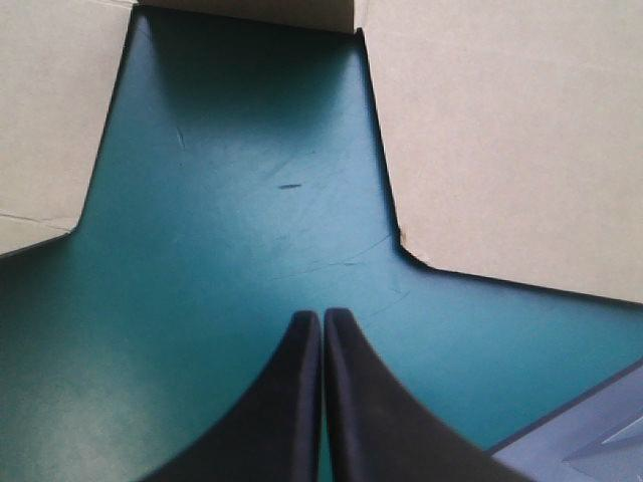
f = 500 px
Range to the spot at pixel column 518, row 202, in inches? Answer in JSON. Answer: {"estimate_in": 8.4}
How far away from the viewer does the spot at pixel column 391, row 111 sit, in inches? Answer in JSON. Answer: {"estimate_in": 8.7}
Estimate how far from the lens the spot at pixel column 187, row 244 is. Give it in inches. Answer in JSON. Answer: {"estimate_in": 8.1}
